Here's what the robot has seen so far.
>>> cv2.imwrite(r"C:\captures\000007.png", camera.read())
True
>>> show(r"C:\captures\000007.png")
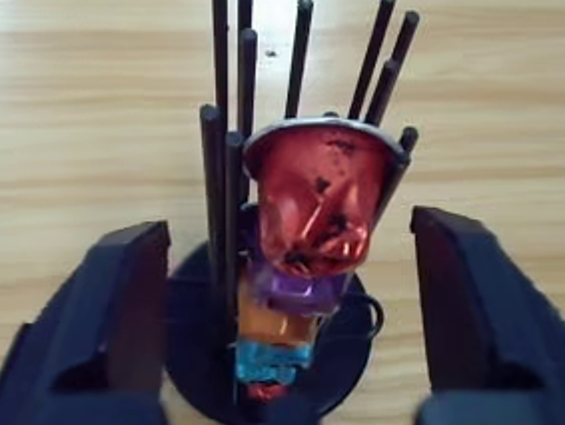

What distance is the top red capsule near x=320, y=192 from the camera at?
11.6cm.
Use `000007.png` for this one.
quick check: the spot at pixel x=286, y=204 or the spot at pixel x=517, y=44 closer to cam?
The spot at pixel x=286, y=204.
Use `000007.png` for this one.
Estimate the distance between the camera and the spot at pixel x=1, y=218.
32.2cm.
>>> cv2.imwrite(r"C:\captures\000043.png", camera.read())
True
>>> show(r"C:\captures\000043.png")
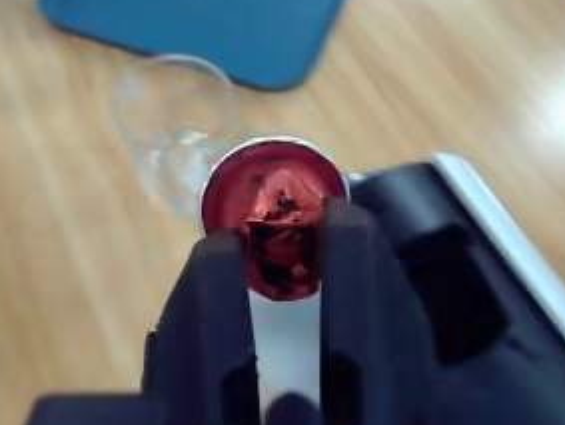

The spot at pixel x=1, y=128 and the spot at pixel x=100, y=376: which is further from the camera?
The spot at pixel x=1, y=128.
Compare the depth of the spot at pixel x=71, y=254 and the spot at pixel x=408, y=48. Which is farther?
The spot at pixel x=408, y=48.
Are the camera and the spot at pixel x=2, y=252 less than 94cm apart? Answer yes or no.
Yes.
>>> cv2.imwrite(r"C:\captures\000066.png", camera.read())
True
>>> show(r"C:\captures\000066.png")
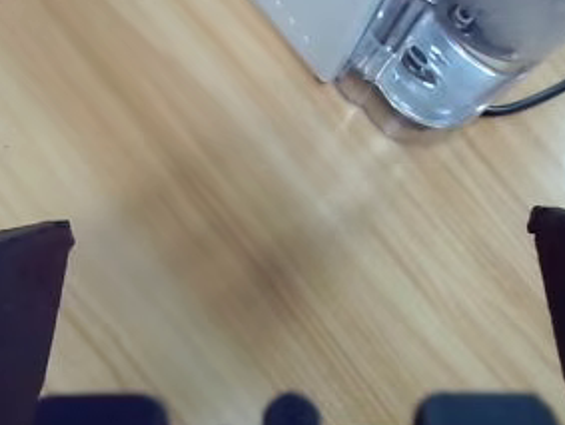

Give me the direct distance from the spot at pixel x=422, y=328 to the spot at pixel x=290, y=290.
7.3cm.
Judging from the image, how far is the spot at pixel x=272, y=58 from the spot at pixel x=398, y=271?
13.6cm.
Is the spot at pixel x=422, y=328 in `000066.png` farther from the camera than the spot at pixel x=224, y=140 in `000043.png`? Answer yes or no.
No.
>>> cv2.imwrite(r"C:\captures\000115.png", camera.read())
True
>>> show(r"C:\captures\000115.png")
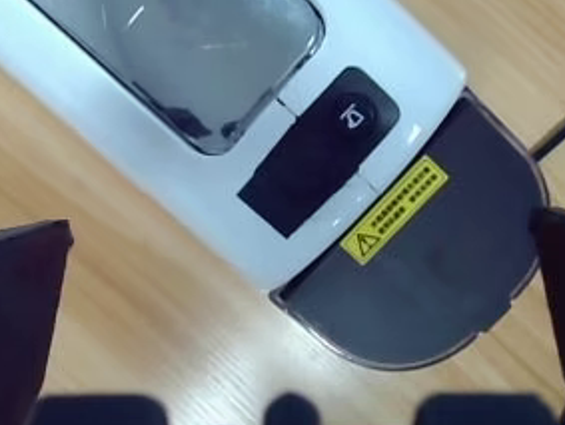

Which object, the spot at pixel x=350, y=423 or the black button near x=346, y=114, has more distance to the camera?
The spot at pixel x=350, y=423.
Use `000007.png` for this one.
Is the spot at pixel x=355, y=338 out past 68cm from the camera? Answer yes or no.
No.
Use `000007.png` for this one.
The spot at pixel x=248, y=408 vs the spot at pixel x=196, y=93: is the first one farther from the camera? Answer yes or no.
No.
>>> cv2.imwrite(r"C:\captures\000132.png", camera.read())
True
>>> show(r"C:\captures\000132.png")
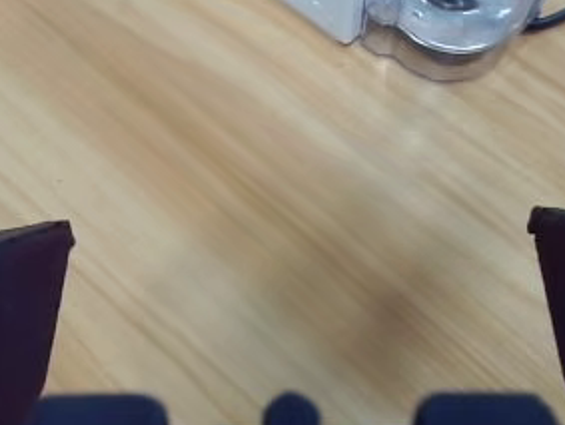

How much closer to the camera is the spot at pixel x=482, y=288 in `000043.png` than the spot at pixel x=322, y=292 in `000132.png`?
11.8cm.
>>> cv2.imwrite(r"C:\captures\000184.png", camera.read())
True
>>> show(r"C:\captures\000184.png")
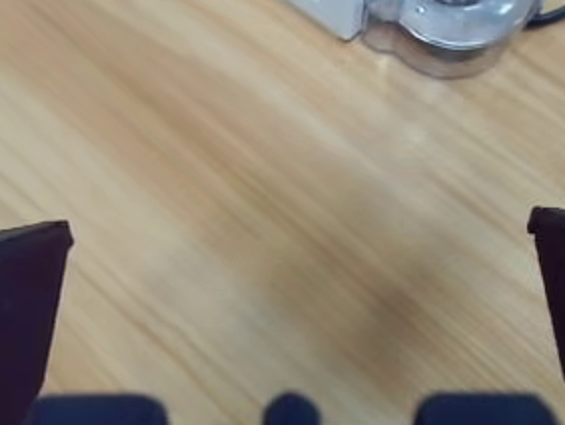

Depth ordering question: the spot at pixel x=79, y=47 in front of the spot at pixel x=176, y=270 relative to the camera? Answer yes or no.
No.
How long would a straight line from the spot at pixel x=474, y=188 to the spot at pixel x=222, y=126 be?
13.0cm.
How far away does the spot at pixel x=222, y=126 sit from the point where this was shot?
31.1cm.
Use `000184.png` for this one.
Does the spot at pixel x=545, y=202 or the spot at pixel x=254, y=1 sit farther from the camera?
The spot at pixel x=254, y=1.
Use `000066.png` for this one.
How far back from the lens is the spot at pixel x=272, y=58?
33.5cm.
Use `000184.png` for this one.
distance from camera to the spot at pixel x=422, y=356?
26.4cm.
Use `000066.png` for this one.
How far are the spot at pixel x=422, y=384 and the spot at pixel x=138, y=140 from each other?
19.2cm.
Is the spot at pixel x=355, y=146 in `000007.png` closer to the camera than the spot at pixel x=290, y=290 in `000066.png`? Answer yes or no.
Yes.
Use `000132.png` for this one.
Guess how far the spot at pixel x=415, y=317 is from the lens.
27.2cm.
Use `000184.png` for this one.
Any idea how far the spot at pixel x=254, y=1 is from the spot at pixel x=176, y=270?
15.7cm.
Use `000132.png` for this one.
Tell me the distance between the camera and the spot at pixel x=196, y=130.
31.3cm.
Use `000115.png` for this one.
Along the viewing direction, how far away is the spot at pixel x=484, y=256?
21.9cm.
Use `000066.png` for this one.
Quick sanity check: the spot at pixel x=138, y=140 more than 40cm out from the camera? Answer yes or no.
No.
